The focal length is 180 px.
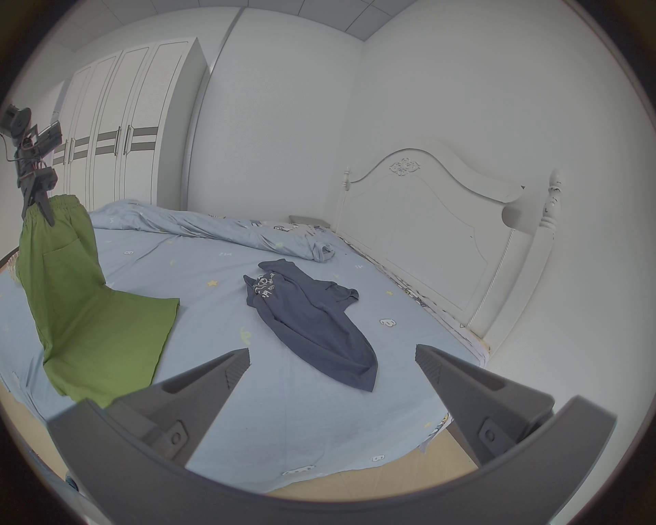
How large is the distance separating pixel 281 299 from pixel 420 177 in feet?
2.63

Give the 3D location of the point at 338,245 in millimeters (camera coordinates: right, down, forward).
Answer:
(69, -114, 1142)

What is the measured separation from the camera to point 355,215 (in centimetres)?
126.1

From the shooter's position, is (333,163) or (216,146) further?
(333,163)

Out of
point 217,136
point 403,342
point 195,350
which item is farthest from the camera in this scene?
point 217,136

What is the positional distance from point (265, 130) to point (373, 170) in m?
1.26

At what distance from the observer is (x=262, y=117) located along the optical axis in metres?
1.42

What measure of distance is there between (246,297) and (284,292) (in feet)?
0.37

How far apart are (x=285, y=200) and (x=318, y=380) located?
1870 millimetres

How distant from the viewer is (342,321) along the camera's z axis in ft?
1.37

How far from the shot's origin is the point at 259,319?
1.268 feet

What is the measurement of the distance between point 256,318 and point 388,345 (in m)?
0.32

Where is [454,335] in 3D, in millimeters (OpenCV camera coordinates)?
(402, 230, 463)

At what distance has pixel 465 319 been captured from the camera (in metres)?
0.53

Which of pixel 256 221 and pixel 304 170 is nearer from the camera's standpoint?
pixel 256 221

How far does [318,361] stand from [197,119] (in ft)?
7.29

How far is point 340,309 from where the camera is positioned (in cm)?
47.3

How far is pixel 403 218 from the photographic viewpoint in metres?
0.84

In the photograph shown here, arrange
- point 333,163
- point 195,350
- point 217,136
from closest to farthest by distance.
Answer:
point 195,350 < point 217,136 < point 333,163

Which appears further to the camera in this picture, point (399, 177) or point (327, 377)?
point (399, 177)

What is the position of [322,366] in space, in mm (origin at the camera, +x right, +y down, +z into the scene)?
(-11, 192, 301)

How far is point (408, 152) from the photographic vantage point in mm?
789

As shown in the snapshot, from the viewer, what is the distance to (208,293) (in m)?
0.42
